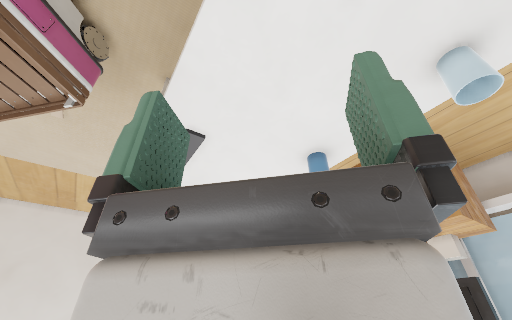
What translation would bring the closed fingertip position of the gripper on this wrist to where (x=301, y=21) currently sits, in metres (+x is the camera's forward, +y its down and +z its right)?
(0.265, -0.201, 0.076)

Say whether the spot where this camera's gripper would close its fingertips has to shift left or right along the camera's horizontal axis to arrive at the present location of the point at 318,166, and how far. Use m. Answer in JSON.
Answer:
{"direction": "right", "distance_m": 0.179}

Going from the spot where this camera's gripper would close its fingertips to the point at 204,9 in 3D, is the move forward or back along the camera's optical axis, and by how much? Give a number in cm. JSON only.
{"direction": "forward", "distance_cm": 24.8}

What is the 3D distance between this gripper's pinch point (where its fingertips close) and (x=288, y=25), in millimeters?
339

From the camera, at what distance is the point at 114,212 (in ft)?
0.24

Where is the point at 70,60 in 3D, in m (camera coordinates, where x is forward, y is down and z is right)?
(0.702, -0.299, -0.558)

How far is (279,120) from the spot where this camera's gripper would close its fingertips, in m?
0.47

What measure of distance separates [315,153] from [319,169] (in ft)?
0.19

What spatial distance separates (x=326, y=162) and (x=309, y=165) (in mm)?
50

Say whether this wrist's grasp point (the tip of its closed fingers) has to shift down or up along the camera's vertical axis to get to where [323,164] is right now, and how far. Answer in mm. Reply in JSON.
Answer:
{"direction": "down", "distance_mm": 45}

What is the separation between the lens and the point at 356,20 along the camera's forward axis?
0.39 meters

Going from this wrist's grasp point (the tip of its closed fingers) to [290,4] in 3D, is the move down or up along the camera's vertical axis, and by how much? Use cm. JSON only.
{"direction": "up", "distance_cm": 21.5}

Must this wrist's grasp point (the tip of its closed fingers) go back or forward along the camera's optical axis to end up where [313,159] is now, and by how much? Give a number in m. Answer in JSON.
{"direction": "forward", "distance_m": 0.563}

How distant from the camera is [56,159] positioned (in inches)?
60.34

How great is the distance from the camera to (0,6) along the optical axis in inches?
21.55

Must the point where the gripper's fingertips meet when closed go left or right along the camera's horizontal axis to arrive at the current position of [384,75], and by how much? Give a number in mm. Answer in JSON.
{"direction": "right", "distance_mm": 50}

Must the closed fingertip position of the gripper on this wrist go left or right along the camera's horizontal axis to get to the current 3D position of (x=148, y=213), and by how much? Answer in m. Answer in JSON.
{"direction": "left", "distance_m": 0.034}

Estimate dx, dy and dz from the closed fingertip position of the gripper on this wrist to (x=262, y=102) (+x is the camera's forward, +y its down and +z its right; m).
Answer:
(0.412, -0.101, 0.014)

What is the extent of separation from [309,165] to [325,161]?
4.7 centimetres

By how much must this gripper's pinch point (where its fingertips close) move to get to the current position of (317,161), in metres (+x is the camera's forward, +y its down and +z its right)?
(0.554, 0.036, 0.179)
